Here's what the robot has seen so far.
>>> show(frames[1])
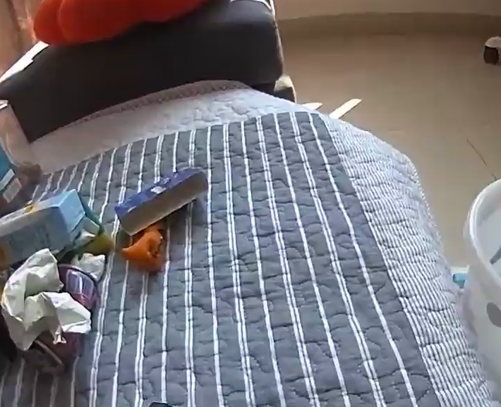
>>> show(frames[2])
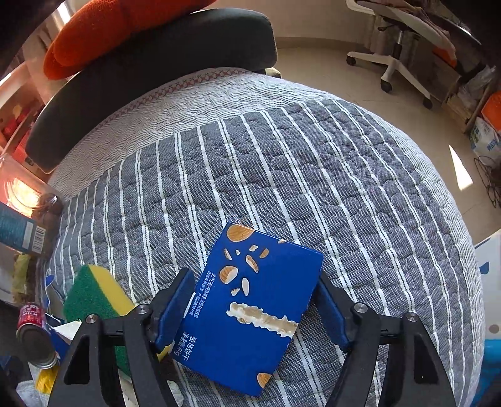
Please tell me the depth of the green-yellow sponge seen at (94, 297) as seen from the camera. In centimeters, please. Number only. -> 8.6
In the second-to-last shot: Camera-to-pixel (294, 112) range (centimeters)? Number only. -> 55.4
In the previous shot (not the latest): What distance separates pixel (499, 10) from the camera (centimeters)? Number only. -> 148.7
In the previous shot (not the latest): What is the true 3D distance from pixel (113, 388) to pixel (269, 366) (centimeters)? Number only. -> 12.6
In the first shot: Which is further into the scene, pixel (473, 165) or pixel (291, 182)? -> pixel (473, 165)
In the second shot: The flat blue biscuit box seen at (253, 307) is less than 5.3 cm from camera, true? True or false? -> false
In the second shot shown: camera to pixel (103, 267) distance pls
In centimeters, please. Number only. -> 11.8
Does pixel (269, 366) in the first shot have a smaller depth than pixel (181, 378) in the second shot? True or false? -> false
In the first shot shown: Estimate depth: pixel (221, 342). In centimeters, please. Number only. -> 31.9
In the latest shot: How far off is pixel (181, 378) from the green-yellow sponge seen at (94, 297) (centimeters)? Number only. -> 7.9
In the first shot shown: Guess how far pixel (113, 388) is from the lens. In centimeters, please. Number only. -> 30.5
